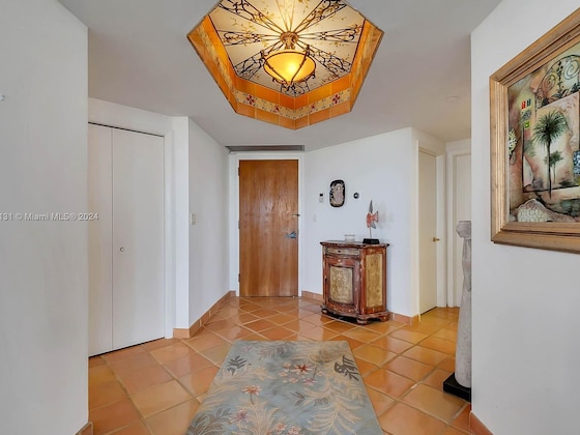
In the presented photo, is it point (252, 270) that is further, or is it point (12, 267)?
point (252, 270)

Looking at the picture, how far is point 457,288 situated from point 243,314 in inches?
109

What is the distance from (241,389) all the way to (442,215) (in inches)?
121

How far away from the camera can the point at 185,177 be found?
276 cm

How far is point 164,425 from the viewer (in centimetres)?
155

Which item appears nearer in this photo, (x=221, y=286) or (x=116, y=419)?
(x=116, y=419)

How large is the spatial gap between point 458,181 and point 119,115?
12.5 ft

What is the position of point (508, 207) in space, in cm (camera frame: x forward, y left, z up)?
(121, -98, 4)

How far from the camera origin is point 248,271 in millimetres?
4128

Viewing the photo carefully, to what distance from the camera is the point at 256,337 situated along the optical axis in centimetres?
269

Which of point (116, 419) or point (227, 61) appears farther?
point (227, 61)

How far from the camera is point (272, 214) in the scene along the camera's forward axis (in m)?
4.11

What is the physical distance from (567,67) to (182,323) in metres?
3.11

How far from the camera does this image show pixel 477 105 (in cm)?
142

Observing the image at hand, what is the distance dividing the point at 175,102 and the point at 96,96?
583 mm

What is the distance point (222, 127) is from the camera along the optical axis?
303 cm

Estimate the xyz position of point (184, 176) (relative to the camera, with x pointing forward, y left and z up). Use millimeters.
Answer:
(2756, 1034, 404)

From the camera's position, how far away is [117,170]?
2.45m

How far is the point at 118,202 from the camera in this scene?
8.08ft

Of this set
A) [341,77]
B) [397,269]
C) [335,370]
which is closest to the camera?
[335,370]

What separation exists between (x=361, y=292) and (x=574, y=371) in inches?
82.1

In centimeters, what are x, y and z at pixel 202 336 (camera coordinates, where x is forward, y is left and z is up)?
(276, 86, -117)

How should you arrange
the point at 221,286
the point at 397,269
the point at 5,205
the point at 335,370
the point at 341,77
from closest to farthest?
the point at 5,205 → the point at 335,370 → the point at 341,77 → the point at 397,269 → the point at 221,286
